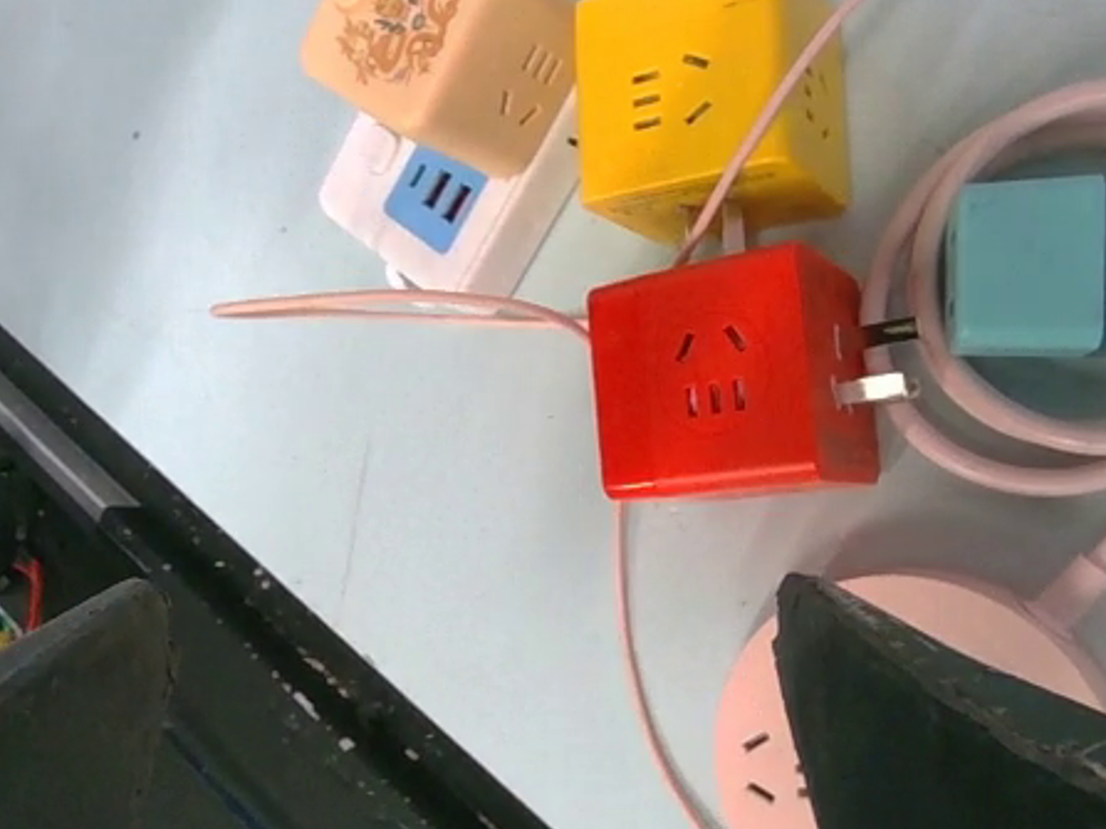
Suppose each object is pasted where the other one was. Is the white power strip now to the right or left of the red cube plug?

right

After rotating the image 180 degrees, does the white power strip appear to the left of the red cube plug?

no

